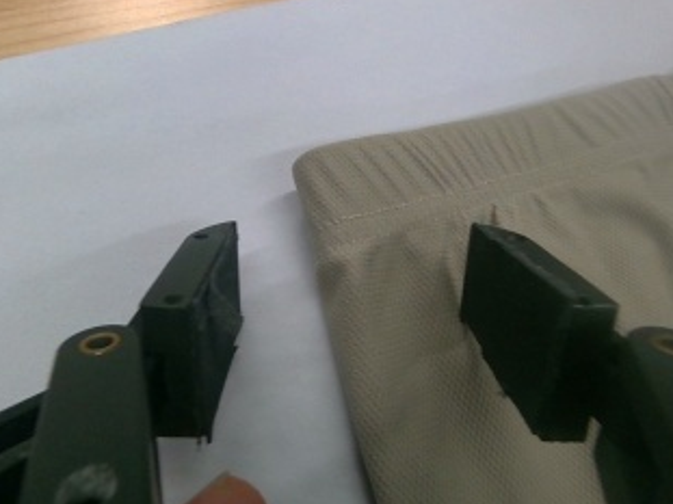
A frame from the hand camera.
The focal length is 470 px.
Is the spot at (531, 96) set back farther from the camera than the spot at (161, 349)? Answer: yes
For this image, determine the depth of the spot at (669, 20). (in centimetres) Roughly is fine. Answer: 20 cm
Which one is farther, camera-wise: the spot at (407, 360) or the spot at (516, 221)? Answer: the spot at (516, 221)
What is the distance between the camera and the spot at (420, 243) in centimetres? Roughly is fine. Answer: 11 cm
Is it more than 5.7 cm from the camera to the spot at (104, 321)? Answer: yes
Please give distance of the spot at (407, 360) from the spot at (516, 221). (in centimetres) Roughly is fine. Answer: 5 cm
